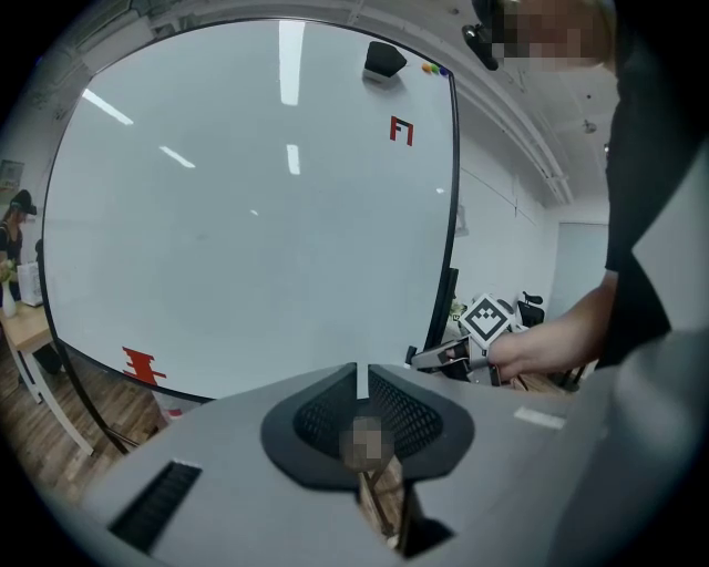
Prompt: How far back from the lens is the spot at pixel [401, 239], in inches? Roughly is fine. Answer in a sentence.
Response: The depth is 11 inches.

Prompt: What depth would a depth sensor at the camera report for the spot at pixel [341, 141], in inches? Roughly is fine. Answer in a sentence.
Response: It's roughly 9 inches from the lens.

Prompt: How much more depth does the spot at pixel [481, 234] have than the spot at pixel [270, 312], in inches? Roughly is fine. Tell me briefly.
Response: 50 inches.

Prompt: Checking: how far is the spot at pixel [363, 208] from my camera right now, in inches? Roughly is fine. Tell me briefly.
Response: Roughly 10 inches.

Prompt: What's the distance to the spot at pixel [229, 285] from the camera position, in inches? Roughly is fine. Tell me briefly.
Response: About 9 inches from the camera.

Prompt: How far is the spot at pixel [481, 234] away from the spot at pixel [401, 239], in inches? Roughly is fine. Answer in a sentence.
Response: I get 72 inches.

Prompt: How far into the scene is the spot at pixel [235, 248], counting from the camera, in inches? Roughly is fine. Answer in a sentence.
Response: The spot at pixel [235, 248] sits about 8 inches away.

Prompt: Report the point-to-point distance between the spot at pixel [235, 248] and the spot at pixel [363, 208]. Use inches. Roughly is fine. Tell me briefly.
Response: 8 inches

